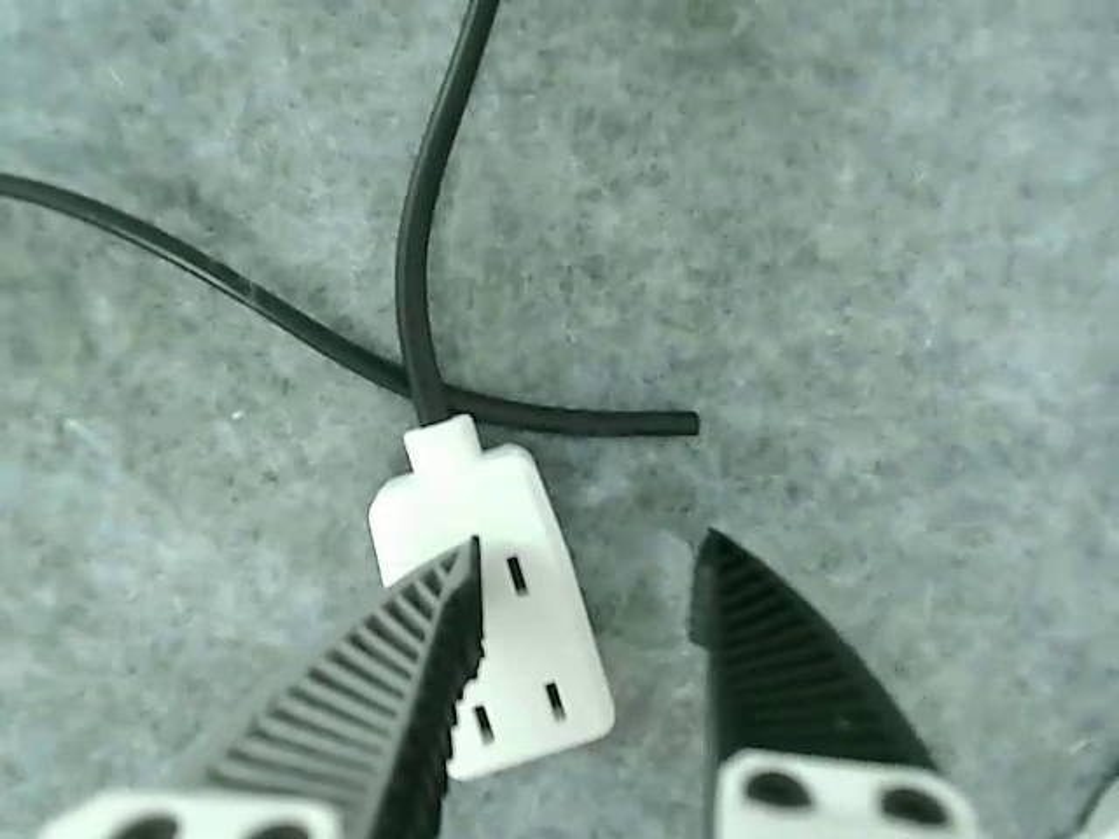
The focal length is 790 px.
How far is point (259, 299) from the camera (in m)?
0.13
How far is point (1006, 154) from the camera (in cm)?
14.2
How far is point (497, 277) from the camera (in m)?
0.14
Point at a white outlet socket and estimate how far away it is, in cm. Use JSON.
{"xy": [497, 612], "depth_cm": 12.4}
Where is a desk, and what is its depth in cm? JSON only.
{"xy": [908, 210], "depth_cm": 14.1}
